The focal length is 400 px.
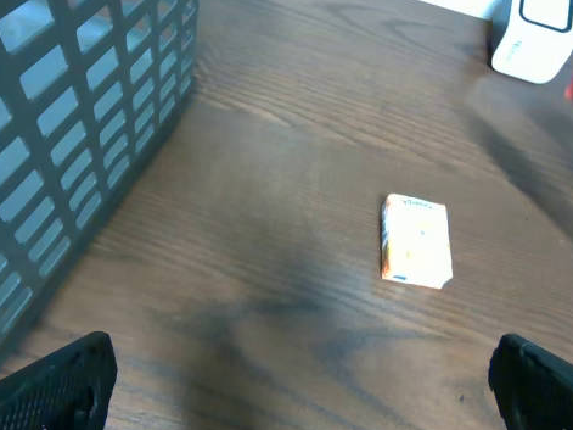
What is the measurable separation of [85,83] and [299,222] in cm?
19.3

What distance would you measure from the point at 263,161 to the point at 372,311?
0.541 feet

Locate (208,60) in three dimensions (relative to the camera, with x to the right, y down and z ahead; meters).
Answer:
(-0.084, -0.167, 0.431)

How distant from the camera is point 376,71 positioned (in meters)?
0.47

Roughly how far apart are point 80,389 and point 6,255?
0.487 ft

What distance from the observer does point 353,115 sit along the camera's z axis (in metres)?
0.42

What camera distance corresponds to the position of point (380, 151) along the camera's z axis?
39.9 cm

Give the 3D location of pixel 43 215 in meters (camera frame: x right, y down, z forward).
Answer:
(-0.130, 0.000, 0.216)

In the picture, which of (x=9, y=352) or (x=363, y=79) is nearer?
(x=9, y=352)

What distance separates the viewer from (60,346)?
10.24 inches

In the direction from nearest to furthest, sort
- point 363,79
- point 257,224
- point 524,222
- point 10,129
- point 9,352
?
point 10,129
point 9,352
point 257,224
point 524,222
point 363,79

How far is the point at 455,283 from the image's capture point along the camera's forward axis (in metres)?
0.33

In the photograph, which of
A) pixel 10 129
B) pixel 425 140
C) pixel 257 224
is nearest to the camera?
pixel 10 129

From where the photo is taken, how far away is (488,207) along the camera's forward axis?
38.2cm

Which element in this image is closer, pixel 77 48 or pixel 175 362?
pixel 77 48

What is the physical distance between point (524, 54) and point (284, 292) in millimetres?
434

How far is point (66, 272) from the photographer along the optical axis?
280mm

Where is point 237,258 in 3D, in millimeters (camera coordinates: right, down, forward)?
(-38, 34, 312)

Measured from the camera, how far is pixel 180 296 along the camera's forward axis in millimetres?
290

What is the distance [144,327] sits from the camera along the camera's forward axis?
10.81 inches

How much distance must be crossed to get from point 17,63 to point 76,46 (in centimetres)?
3.3

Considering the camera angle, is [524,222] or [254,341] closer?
[254,341]

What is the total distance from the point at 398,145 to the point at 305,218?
0.462 feet
